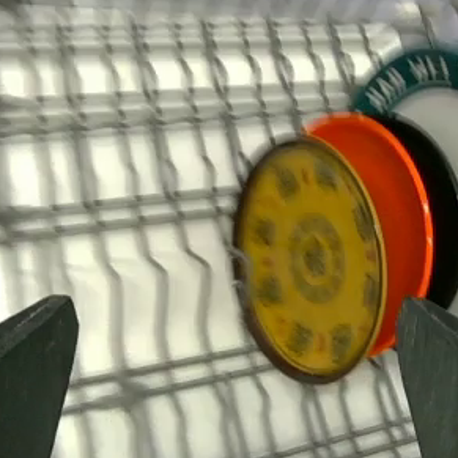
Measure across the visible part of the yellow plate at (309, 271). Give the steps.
Actual size ≈ 14.7 cm
Edges: (284, 141), (335, 378)
Apparent size = √((335 - 284)² + (378 - 141)²) = 242 px
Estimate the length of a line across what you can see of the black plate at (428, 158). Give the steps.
Actual size ≈ 9.9 cm
Edges: (407, 123), (457, 290)
Apparent size = √((457 - 407)² + (290 - 123)²) = 174 px
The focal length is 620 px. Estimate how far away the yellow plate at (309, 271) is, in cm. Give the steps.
Distance from the camera = focal length × actual size / apparent size = 620 × 14.7 / 242 = 37.7 cm
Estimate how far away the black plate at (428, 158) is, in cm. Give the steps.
Distance from the camera = focal length × actual size / apparent size = 620 × 9.9 / 174 = 35.3 cm
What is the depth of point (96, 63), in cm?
46.8
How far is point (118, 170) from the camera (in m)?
0.443
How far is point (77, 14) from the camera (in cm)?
47.5
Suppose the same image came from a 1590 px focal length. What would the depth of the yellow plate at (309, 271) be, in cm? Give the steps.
Distance from the camera = focal length × actual size / apparent size = 1590 × 14.7 / 242 = 96.6 cm
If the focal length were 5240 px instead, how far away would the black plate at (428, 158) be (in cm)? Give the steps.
Distance from the camera = focal length × actual size / apparent size = 5240 × 9.9 / 174 = 298.1 cm
